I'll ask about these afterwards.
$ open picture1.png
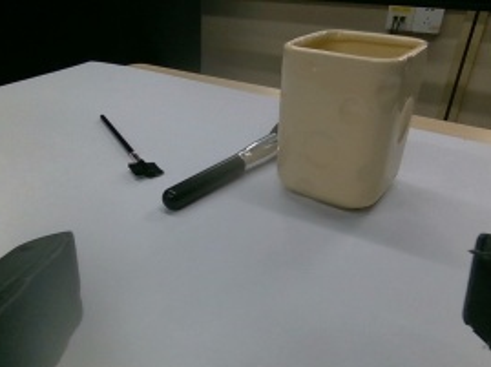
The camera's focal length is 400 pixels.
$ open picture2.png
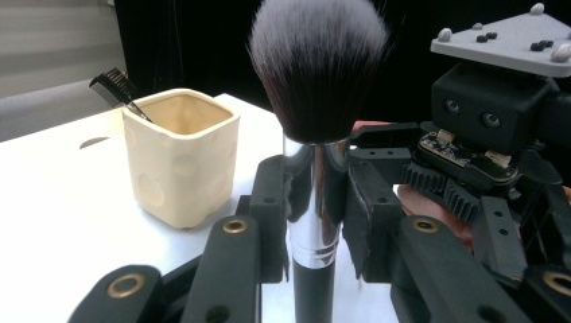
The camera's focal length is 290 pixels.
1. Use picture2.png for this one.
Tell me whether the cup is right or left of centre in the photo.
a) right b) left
b
